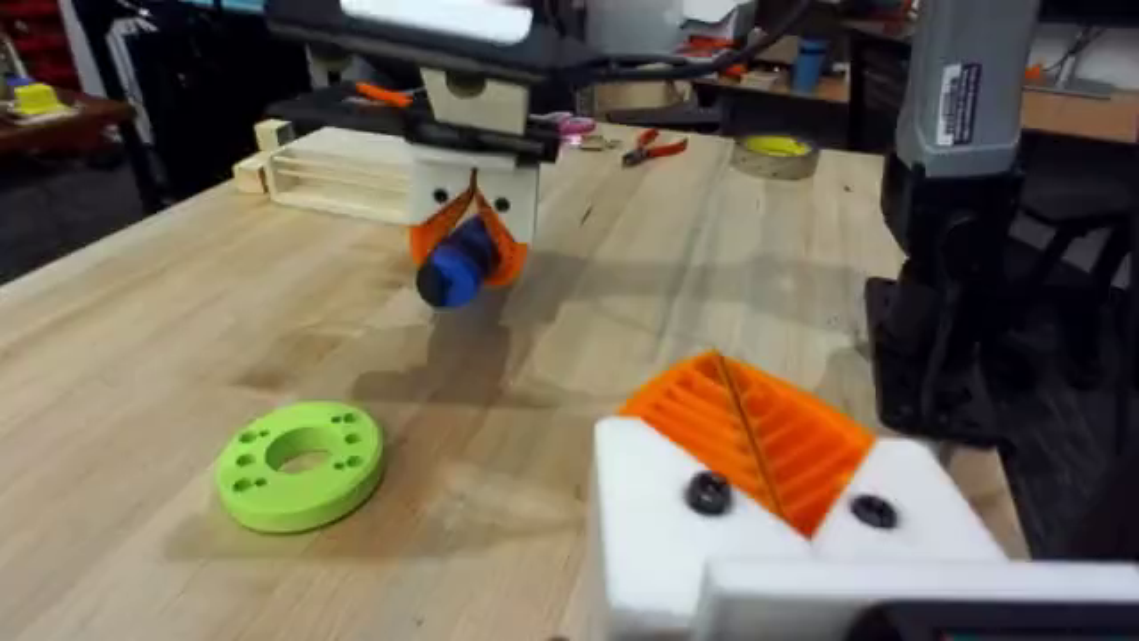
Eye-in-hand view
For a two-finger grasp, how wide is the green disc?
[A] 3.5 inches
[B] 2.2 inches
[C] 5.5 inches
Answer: [A]
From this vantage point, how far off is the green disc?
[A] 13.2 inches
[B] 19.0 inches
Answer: [A]
